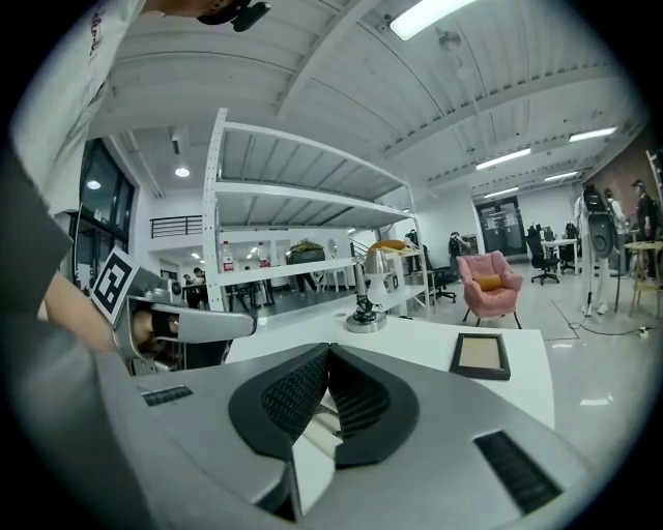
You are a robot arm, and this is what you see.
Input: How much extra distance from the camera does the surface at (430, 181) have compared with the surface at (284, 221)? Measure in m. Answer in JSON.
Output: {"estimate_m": 2.2}
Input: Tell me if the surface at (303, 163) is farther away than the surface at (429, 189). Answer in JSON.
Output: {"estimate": false}
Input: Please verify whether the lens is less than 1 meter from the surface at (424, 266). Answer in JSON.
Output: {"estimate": false}
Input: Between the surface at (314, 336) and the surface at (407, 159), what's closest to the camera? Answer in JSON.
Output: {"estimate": "surface at (314, 336)"}
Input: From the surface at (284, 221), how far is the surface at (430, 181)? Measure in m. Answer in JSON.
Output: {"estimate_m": 4.2}
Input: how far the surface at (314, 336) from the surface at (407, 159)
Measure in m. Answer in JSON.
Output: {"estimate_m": 3.6}
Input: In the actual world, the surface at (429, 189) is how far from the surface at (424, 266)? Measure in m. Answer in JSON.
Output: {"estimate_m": 3.4}
